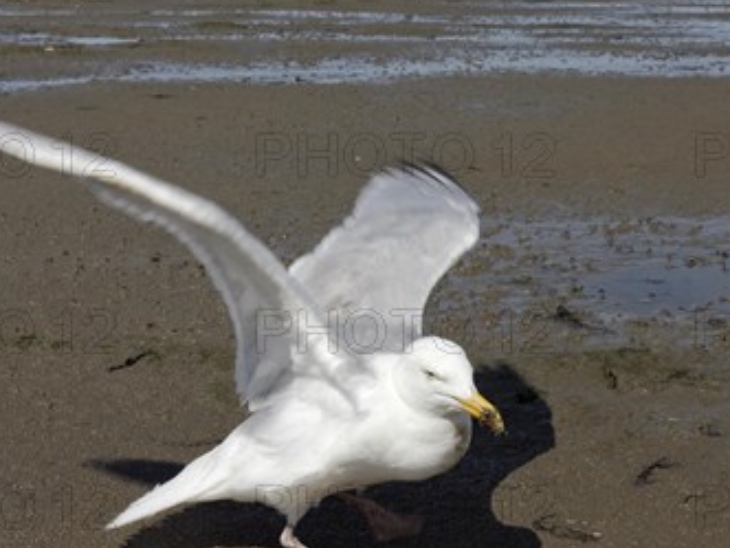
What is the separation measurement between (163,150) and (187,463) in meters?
5.71

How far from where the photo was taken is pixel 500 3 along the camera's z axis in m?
25.6

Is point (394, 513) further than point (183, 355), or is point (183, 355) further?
point (183, 355)

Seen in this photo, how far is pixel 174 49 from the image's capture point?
17.1m

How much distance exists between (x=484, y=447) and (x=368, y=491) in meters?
0.48

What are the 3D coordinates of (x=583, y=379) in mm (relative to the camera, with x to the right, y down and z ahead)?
(909, 439, 6478)

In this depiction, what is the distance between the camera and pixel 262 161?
35.8 feet

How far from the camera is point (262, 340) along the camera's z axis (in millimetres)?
5127

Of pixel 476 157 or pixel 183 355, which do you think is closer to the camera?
pixel 183 355

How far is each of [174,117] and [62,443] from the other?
6859 mm

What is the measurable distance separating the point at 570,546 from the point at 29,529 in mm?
1747

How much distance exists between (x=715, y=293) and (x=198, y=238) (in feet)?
12.0

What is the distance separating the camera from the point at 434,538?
17.2 feet

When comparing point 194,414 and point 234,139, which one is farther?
point 234,139

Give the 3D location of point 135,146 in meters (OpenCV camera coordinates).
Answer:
(-1.64, -0.92, 11.32)

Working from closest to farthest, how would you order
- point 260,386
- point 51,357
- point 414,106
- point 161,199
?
1. point 161,199
2. point 260,386
3. point 51,357
4. point 414,106

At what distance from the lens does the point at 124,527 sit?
17.2ft

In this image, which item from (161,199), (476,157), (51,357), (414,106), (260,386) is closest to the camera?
(161,199)

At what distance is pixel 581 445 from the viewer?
5.80m

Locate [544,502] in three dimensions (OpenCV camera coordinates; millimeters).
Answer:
(611, 780, 5340)

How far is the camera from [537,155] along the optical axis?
1117cm

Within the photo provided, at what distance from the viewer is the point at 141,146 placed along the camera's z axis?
37.2ft

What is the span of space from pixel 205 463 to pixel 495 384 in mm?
1697
